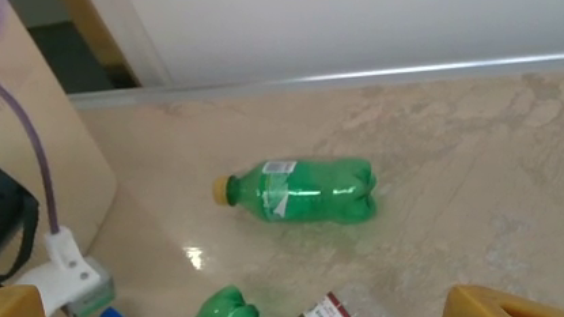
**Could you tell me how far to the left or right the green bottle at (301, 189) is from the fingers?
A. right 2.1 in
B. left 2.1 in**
A

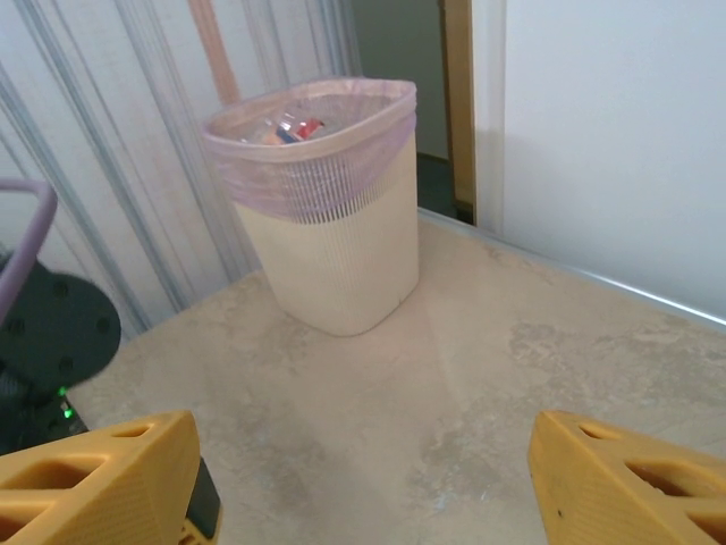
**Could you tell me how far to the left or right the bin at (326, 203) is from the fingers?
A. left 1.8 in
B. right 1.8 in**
A

